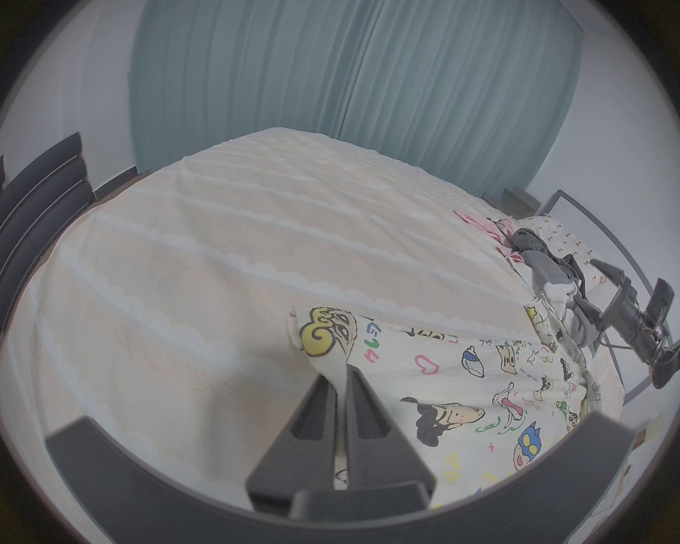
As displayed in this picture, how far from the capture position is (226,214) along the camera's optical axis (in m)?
0.19

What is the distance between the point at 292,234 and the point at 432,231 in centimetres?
24.6

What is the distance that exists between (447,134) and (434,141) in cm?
10.9

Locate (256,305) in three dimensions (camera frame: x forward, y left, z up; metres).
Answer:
(0.128, 0.061, -0.025)

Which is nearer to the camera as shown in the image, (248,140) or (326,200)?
(326,200)

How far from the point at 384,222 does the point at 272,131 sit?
0.73 metres

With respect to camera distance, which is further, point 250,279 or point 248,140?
point 248,140

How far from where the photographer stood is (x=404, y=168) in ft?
2.39

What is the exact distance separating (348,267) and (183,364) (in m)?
0.16

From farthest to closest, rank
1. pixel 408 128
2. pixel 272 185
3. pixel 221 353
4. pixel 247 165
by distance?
pixel 408 128, pixel 247 165, pixel 272 185, pixel 221 353

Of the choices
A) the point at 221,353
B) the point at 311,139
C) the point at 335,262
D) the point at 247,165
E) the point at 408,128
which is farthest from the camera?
the point at 408,128

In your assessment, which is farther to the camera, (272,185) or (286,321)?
(272,185)

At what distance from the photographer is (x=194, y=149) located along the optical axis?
0.95m

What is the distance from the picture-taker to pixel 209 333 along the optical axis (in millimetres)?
104

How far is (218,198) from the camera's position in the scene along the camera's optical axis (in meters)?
0.21

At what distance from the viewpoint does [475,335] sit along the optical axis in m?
0.16

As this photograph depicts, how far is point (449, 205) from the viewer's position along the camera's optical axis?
0.49 meters

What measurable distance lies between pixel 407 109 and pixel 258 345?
4.388 ft

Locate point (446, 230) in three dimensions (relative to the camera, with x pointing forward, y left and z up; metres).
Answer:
(0.309, -0.202, 0.077)

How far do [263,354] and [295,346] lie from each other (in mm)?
21

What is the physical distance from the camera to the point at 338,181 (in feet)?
1.13

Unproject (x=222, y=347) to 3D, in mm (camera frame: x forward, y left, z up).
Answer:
(100, 74, -48)

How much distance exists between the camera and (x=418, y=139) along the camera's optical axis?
3.164 feet
